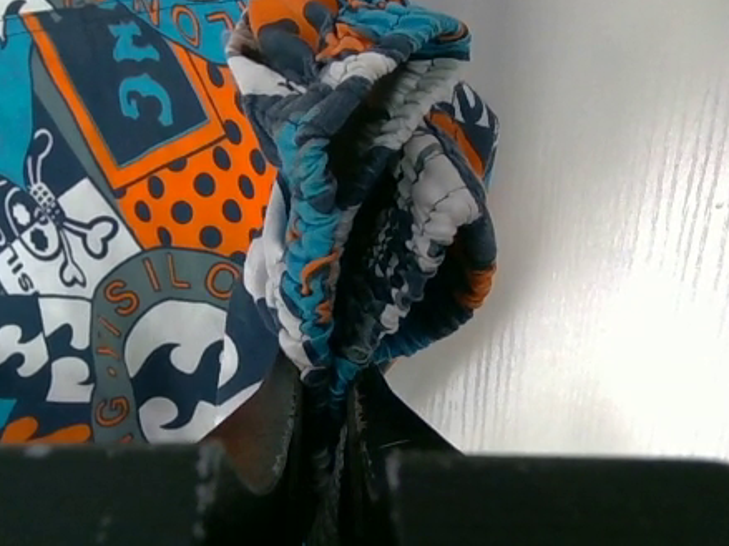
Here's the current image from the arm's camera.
Need the closer of the spot at (50, 470) and the spot at (357, 309) to the camera.
1. the spot at (357, 309)
2. the spot at (50, 470)
2. the spot at (50, 470)

Could you estimate how far the spot at (723, 55) is from the camera?
1. 0.264 meters
2. 0.162 meters
3. 0.430 meters
1. 0.264 meters

How far away does the spot at (510, 165) sit from the point where this was shot?
1. 0.588 meters
2. 0.302 meters
2. 0.302 meters

Estimate how far from the lens the spot at (596, 135) is.
1. 2.303 meters
2. 0.287 meters
3. 1.150 meters
4. 0.574 meters
2. 0.287 meters

